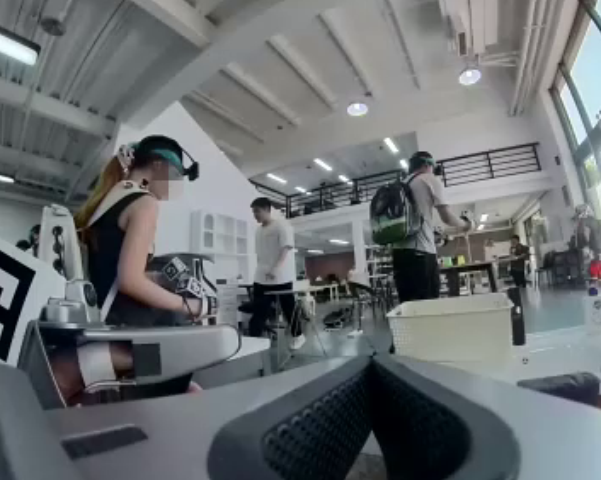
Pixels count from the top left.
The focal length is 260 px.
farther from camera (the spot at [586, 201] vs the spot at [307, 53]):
the spot at [307, 53]
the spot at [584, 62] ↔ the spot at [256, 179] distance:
8.6 m
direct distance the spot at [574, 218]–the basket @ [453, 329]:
5.1 m
